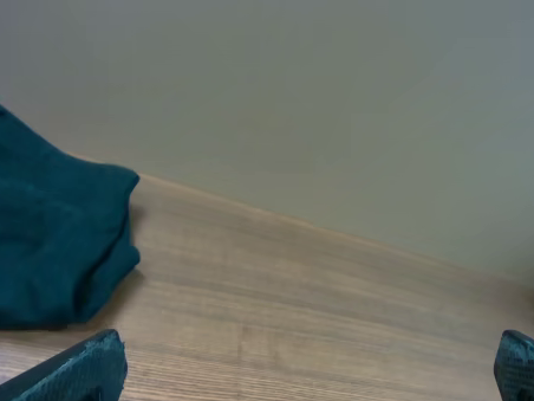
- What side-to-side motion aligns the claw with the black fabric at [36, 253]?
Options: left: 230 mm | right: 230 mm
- left: 230 mm
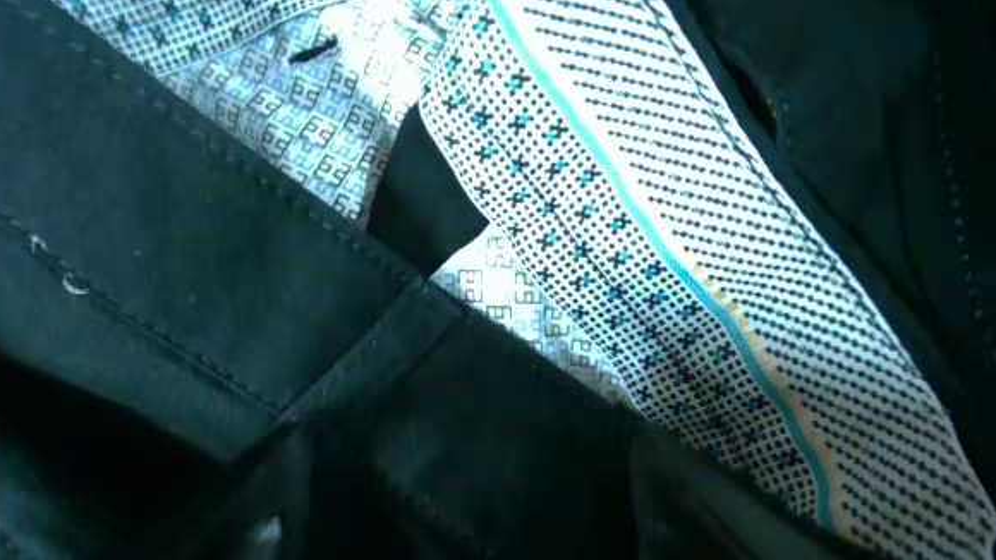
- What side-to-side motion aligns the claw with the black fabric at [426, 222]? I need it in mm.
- left: 9 mm
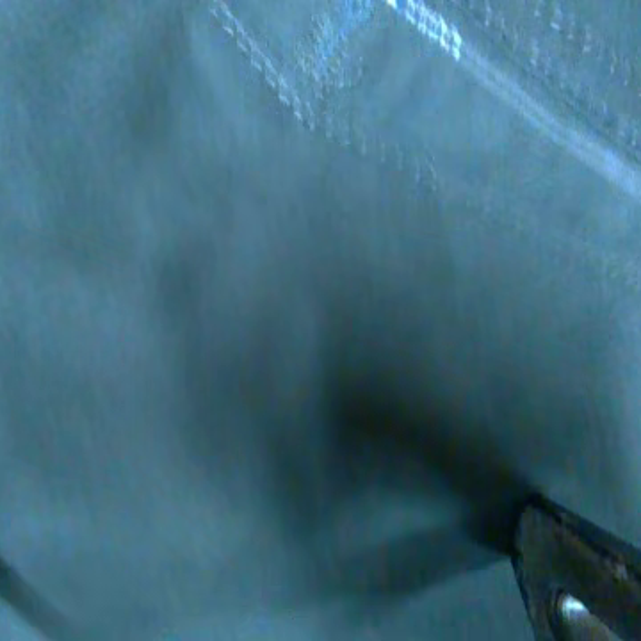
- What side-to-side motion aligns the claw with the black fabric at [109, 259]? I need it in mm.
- left: 20 mm
